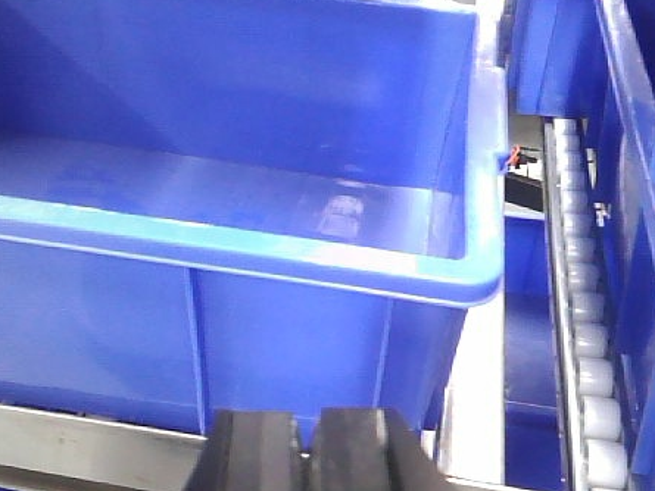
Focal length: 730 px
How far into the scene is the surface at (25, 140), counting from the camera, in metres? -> 0.691
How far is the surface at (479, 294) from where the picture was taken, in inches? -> 12.8
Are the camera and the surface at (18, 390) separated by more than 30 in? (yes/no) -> No
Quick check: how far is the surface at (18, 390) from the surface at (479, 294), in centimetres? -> 29.4
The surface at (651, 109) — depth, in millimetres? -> 460
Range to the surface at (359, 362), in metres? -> 0.375
